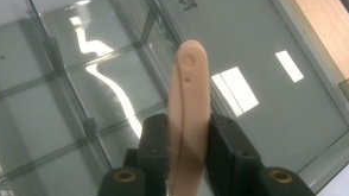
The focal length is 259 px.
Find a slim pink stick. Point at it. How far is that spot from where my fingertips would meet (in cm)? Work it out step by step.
Where the fingertips would meet: at (183, 132), depth ≈ 11.2 cm
Slim pink stick: at (187, 123), depth ≈ 8.6 cm
Forward = object depth - fingertip depth = 8.6 - 11.2 = -2.6 cm
Right of the fingertips ≈ -0.1 cm
Down from the fingertips ≈ -0.5 cm
Distance = √(forward² + right² + down²) = √((-2.6)² + (-0.1)² + (-0.5)²) = 2.6 cm
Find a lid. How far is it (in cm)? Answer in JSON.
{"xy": [261, 64], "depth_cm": 20.9}
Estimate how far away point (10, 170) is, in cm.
15.1
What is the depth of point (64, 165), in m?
0.158
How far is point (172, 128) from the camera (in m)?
0.089
